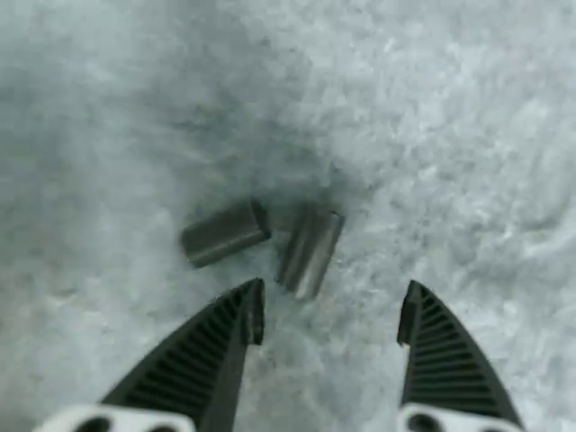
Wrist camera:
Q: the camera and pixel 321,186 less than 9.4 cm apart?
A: no
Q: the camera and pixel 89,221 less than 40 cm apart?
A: yes
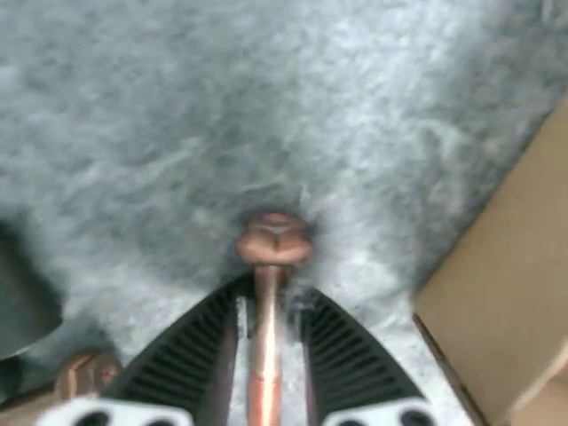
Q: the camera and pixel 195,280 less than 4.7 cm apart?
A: no
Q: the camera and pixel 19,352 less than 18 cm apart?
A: yes
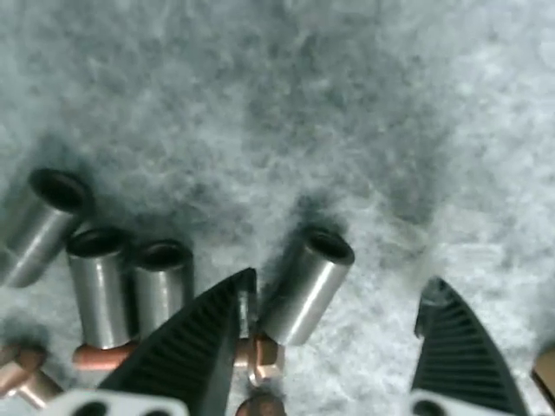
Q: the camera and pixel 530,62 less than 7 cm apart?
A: no
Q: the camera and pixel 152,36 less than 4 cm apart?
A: no
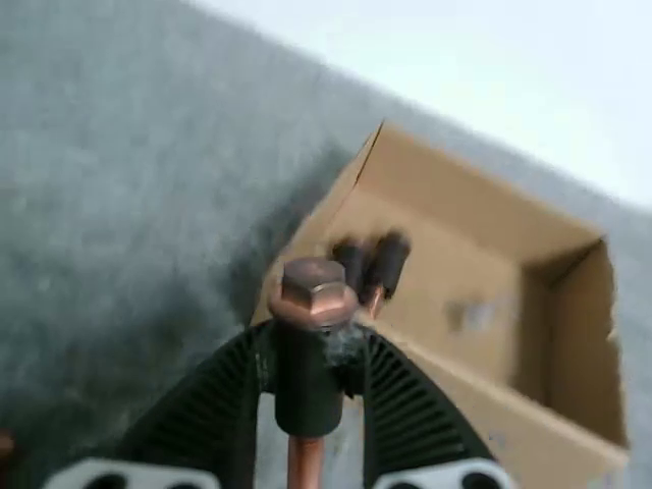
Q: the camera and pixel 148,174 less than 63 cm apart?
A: yes
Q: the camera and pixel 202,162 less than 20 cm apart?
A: no
